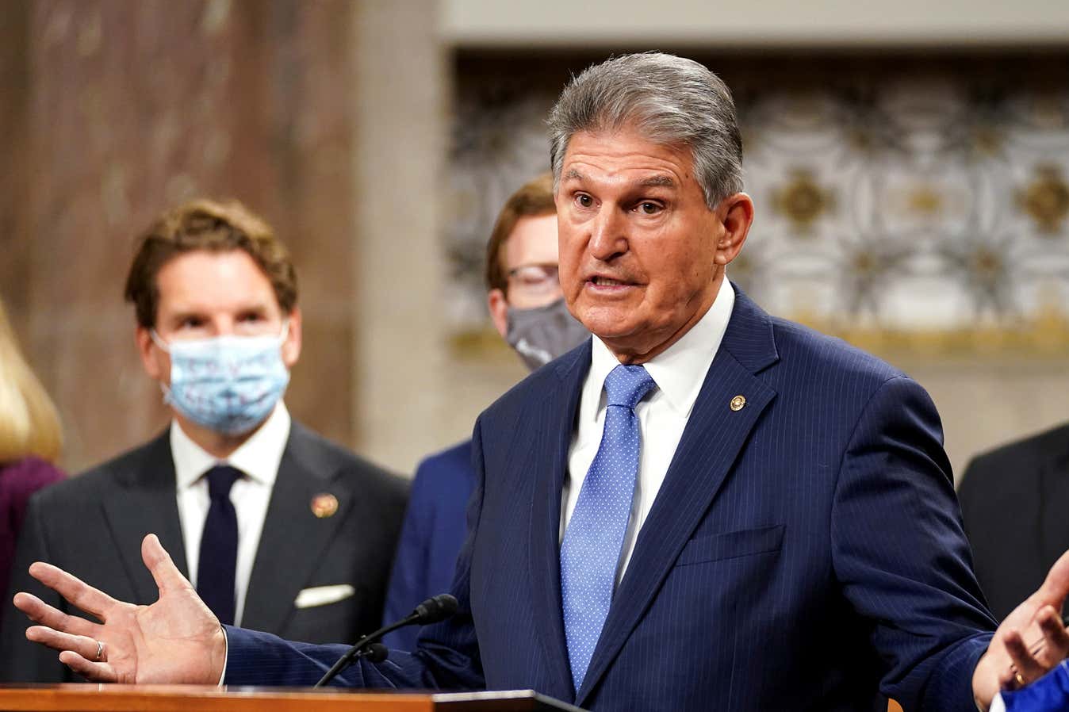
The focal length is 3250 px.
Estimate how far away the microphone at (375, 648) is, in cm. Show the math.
Opposite edges: (314, 686), (457, 600)
Actual span across the line of sight ≈ 25.1 cm
Span in pixels = √((457 − 314)² + (686 − 600)²) = 167 px
Depth = focal length × actual span ÷ span in pixels = 3250 × 25.1 ÷ 167 = 488.5 cm
